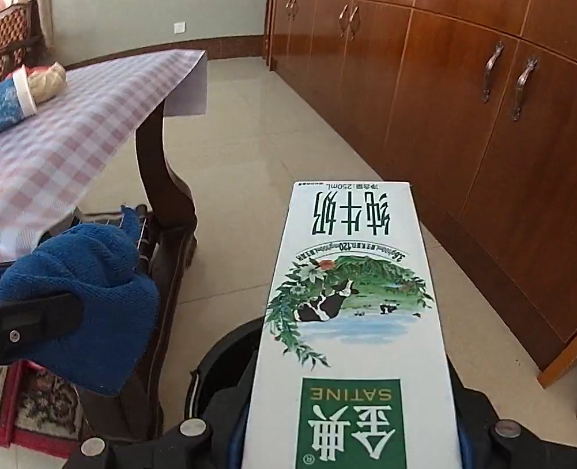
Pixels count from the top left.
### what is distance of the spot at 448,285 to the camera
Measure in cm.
~75.9cm

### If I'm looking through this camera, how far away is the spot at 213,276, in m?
~0.771m

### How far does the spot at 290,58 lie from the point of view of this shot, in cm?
~180.6cm

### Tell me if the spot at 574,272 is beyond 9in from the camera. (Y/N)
Y

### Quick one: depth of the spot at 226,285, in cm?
~75.1cm

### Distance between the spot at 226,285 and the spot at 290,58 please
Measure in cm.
~152.0cm

